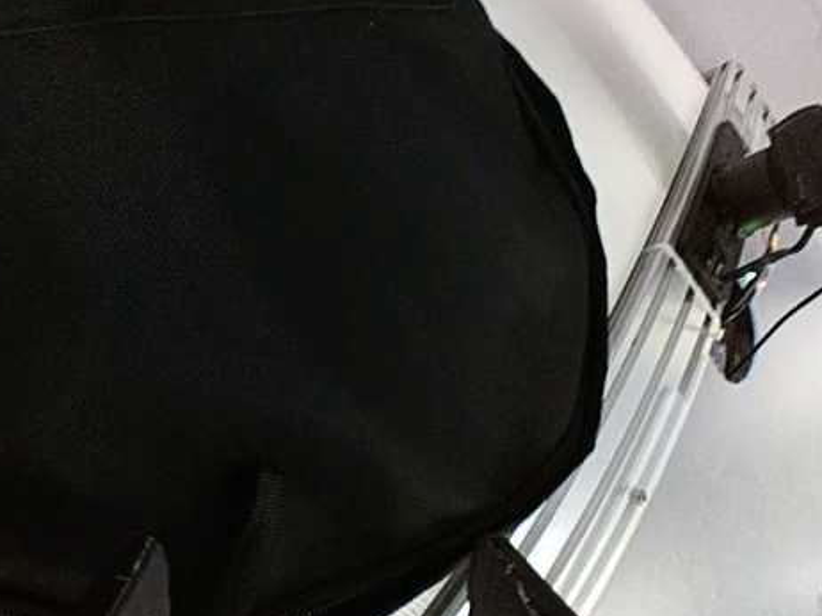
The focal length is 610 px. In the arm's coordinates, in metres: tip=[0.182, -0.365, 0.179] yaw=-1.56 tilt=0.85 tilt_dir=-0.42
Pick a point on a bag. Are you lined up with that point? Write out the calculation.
Bag: pixel (185, 235)
Spot straight below the gripper: (225, 518)
Gap right in the picture ~ -0.014 m
Gap up in the picture ~ 0.075 m
Picture right, in the arm's axes = (cos(yaw), sin(yaw)) = (cos(-1.56), sin(-1.56)) = (0.011, -1.000)
Picture up, in the arm's axes = (-sin(yaw), cos(yaw)) = (1.000, 0.011)
Move = gap right * picture right + gap up * picture up = -0.014 * (0.011, -1.000) + 0.075 * (1.000, 0.011) = (0.075, 0.015) m
Goal = tip + move = (0.182, -0.365) + (0.075, 0.015) = (0.257, -0.350) m
Distance to move = sqrt(0.075**2 + 0.015**2) = 0.076 m
Lined up (within 0.02 m)? 0.076 >= 0.02, so no
